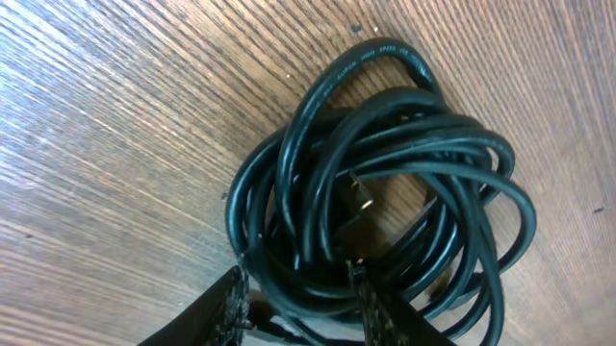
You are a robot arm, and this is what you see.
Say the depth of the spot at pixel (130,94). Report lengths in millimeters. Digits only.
94
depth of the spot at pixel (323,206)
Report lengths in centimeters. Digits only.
9.6
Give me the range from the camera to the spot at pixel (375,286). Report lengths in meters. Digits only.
0.081
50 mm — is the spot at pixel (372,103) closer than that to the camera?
no
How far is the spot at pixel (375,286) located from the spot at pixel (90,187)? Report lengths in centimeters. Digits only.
9.8
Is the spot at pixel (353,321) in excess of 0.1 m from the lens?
yes
